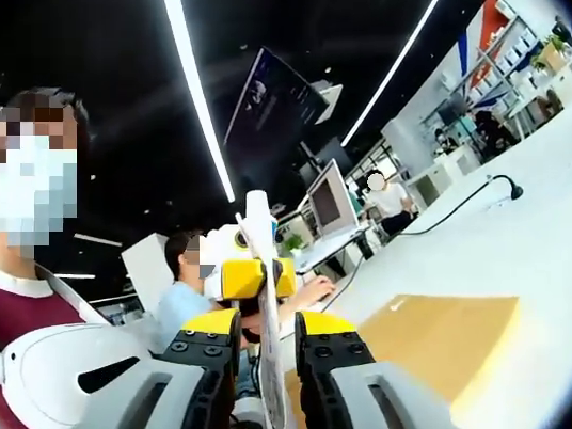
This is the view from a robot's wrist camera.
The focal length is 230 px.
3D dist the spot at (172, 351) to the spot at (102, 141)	3.24 metres
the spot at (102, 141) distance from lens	2.10 metres
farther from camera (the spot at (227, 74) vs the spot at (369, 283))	the spot at (227, 74)
